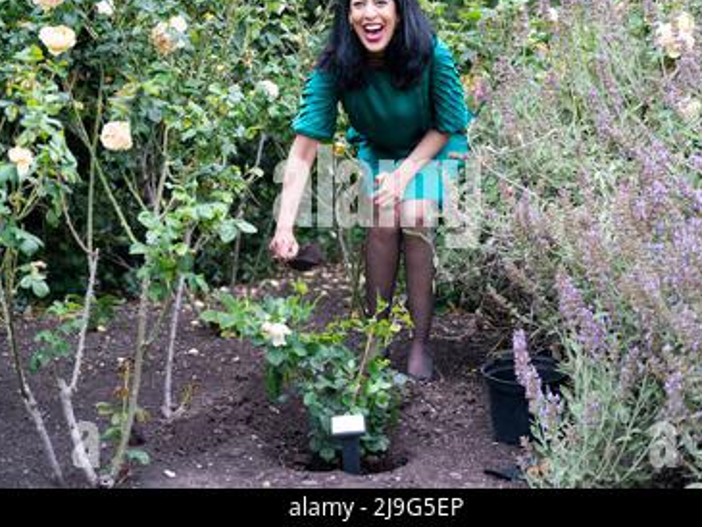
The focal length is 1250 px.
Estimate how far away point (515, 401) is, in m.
3.336
